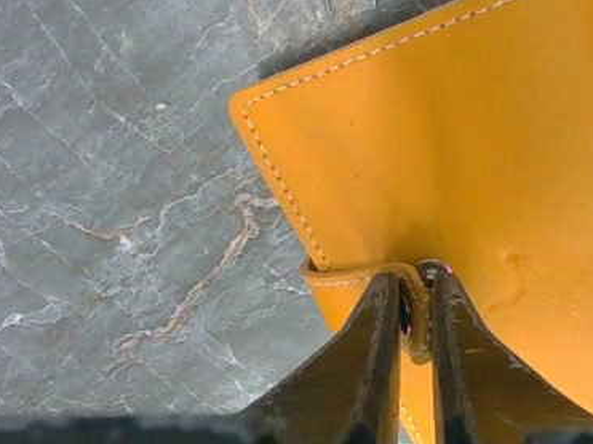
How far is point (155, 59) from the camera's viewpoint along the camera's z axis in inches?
6.27

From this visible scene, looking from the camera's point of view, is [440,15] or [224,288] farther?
[224,288]

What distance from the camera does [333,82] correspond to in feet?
0.456

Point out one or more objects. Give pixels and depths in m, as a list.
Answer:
- closed orange card holder (505, 125): 0.131 m

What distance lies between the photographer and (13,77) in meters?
0.169

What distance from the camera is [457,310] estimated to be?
0.388 ft

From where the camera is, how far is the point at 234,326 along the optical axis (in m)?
0.188

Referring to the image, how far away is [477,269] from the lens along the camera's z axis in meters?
0.145

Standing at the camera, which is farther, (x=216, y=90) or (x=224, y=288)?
(x=224, y=288)

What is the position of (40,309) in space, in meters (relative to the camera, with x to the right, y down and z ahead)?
(-0.067, 0.023, 0.200)

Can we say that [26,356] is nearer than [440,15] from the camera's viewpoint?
No

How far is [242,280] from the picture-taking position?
0.181 m

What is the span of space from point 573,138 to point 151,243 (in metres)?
0.106

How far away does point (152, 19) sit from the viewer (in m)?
0.155

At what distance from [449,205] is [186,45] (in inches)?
2.64

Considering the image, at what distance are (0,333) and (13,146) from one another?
0.189 ft

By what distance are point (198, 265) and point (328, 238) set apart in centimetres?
4.4

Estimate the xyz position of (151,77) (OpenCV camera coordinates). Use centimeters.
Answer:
(-3.1, -3.2, 16.1)
